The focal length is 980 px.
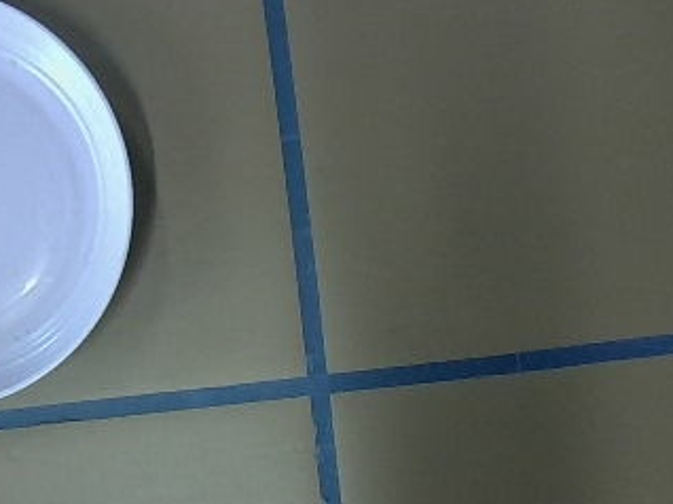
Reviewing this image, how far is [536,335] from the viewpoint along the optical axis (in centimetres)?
47.9

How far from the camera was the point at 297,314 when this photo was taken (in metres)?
0.478

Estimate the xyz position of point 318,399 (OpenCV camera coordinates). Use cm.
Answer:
(-0.9, 7.3, 47.9)

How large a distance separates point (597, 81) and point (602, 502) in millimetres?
204

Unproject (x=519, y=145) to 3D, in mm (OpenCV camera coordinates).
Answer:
(87, -51, 477)

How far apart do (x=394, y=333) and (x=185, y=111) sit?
0.149 meters

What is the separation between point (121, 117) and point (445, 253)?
0.560 ft

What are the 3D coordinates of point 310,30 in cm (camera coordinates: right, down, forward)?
(-1.3, -10.6, 47.6)

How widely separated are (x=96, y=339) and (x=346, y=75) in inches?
7.00

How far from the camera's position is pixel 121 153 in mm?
455

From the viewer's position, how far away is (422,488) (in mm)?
480

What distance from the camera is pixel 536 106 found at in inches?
18.77

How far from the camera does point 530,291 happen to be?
47.8 cm

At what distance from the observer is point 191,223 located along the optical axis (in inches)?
18.81

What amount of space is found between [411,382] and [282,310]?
2.85 inches

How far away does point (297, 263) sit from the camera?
47.8 cm

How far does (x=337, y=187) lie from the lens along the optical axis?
18.80 inches

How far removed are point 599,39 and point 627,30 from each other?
0.044ft
